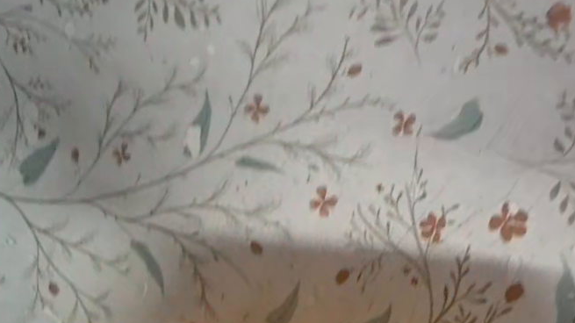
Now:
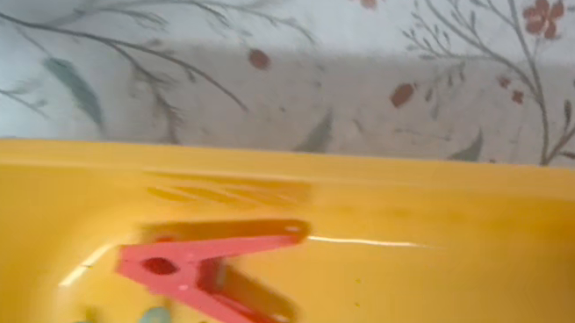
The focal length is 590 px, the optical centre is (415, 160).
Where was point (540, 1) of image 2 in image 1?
[430, 216]
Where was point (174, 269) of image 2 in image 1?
out of view
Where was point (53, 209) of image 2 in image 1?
out of view
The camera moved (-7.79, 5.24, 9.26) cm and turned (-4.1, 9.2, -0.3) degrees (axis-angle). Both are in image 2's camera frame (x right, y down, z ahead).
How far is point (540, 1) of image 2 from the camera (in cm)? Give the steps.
In image 1: (430, 216)
Lens distortion: small, but non-square pixels can throw off triangulation
Estimated depth ≈ 18.8 cm
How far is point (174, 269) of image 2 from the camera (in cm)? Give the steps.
In image 1: out of view, so can't triangulate
Estimated depth ≈ 18.2 cm
